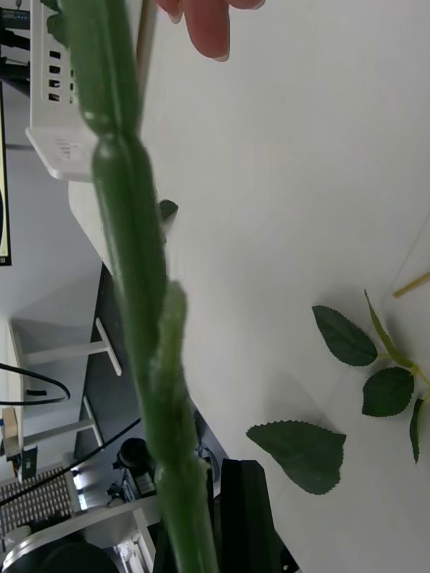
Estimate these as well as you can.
**How much larger is the depth of pixel (87, 437) than that of pixel (324, 281)? [inches] Format: JSON**
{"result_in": 151.7}

**From this vantage point, how far off is pixel (274, 206)? [inches] Format: JSON**
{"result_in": 15.1}

**distance camera pixel (372, 255)
[inches] Format: JSON**
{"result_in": 11.8}

**How far would I have to move to get from pixel (372, 255) to pixel (62, 95) in a straight line? [inches] Format: JSON**
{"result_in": 28.6}

**Determine whether pixel (62, 95) is positioned farther from the camera than pixel (340, 295). Format: JSON**
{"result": true}

**is the camera less than 78 inches away from pixel (139, 491)
Format: JSON**
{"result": false}

**Distance of pixel (324, 281) relative to pixel (139, 491)? [inches] Format: JSON**
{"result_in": 110.1}

